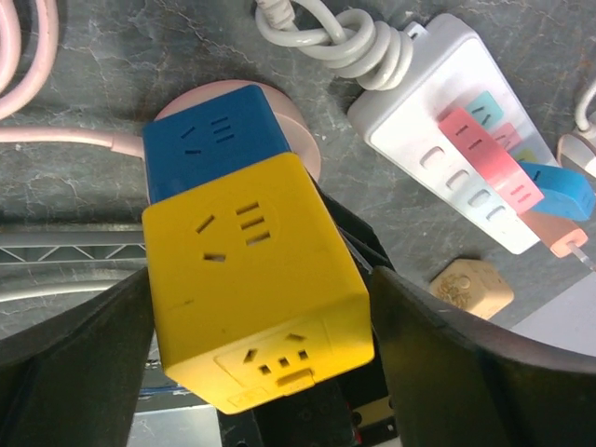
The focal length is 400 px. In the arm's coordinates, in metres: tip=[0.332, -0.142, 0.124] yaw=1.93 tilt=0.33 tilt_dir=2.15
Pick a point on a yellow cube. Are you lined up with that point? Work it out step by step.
Yellow cube: pixel (253, 270)
Spot straight below the gripper: (198, 115)
Offset right in the image ~ -0.008 m (measured parallel to the ground, though from here the point appears right of the landing spot)
Offset up in the image ~ 0.028 m (measured parallel to the ground, though from here the point appears below the landing spot)
Image right, in the arm's axes = (cos(yaw), sin(yaw)) = (cos(1.93), sin(1.93)) = (-0.352, 0.936)
Image up, in the arm's axes = (-sin(yaw), cos(yaw)) = (-0.936, -0.352)
Move = offset right * image right + offset up * image up = -0.008 * (-0.352, 0.936) + 0.028 * (-0.936, -0.352) = (-0.023, -0.017) m
Target = tip + move = (0.332, -0.142) + (-0.023, -0.017) = (0.309, -0.159) m
Length of the move = sqrt((-0.023)**2 + (-0.017)**2) = 0.029 m
Lined up (within 0.02 m)? 0.029 >= 0.02, so no
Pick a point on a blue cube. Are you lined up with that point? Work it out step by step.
Blue cube: pixel (211, 141)
Spot straight below the gripper: (198, 115)
Offset right in the image ~ -0.004 m
Offset up in the image ~ 0.026 m (measured parallel to the ground, though from here the point appears below the landing spot)
Image right, in the arm's axes = (cos(yaw), sin(yaw)) = (cos(1.93), sin(1.93)) = (-0.352, 0.936)
Image up, in the arm's axes = (-sin(yaw), cos(yaw)) = (-0.936, -0.352)
Move = offset right * image right + offset up * image up = -0.004 * (-0.352, 0.936) + 0.026 * (-0.936, -0.352) = (-0.023, -0.013) m
Target = tip + move = (0.332, -0.142) + (-0.023, -0.013) = (0.309, -0.155) m
Length of the move = sqrt((-0.023)**2 + (-0.013)**2) = 0.026 m
Lined up (within 0.02 m)? 0.026 >= 0.02, so no
